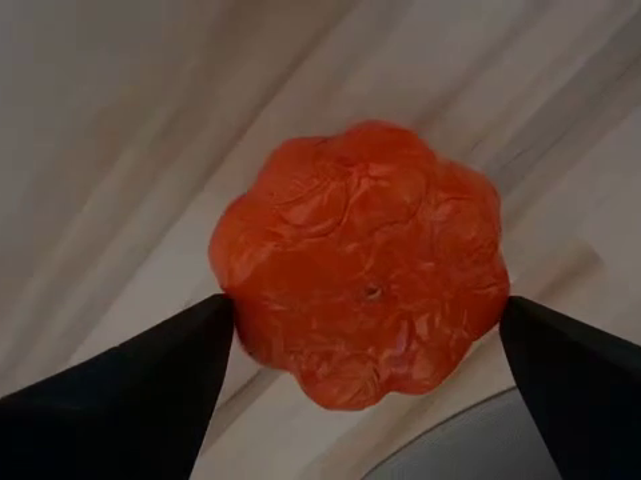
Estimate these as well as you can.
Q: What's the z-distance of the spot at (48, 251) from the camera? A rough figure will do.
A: It's roughly 6 in from the lens.
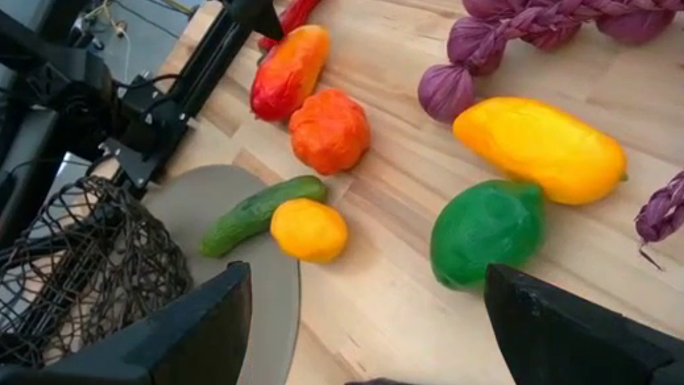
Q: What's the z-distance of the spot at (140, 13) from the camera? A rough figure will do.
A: It's roughly 116 in from the lens.
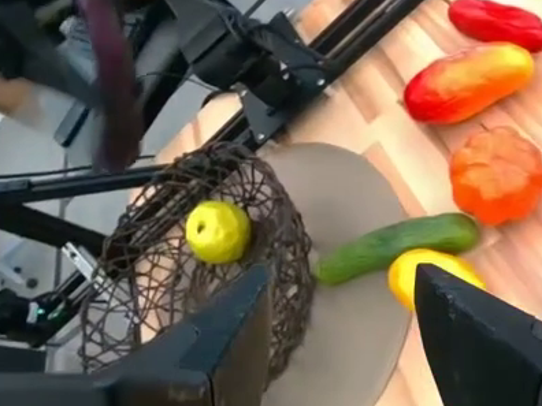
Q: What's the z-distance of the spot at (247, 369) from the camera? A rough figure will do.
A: It's roughly 3 in from the lens.
